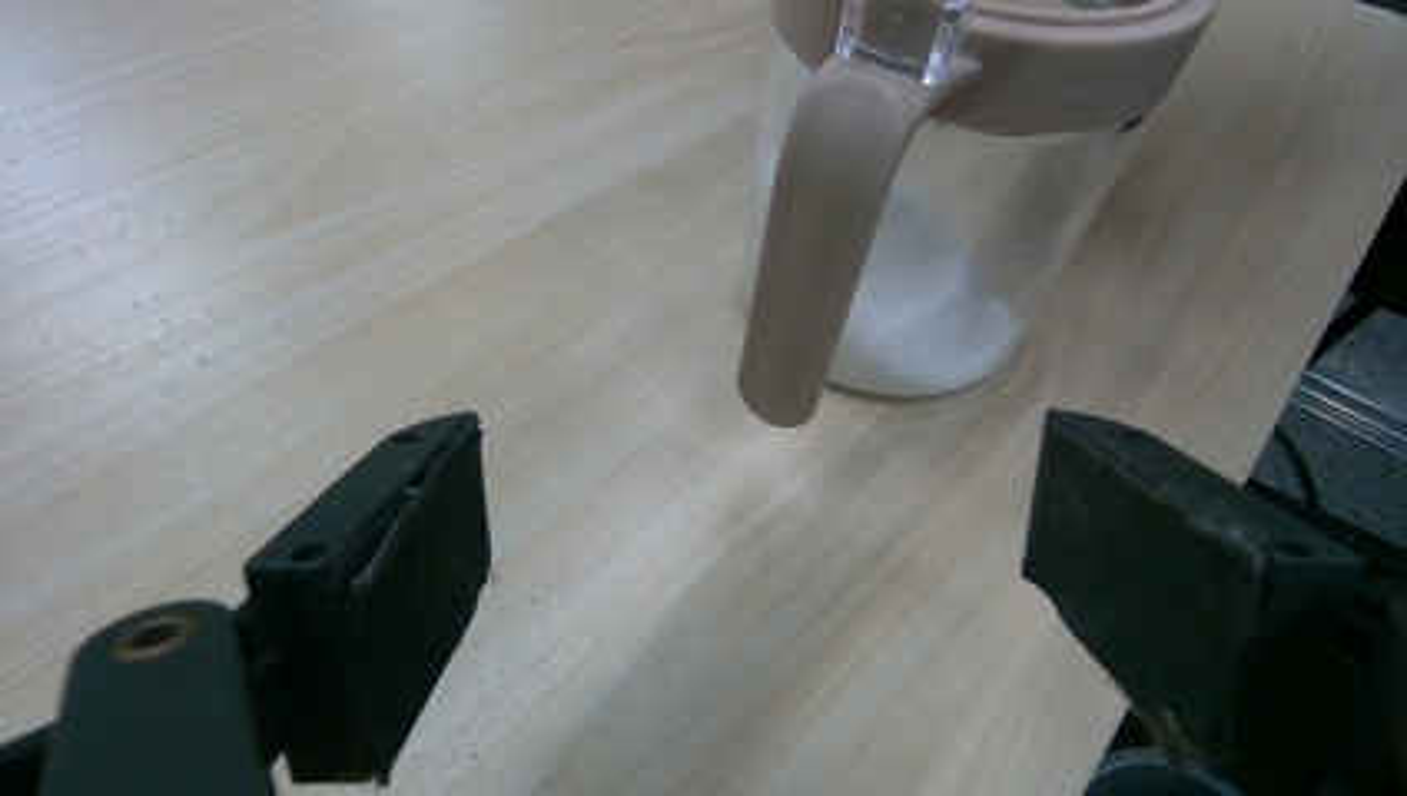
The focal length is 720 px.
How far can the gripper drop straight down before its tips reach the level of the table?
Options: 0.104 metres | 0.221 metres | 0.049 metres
0.049 metres
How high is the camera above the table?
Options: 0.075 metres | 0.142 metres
0.142 metres
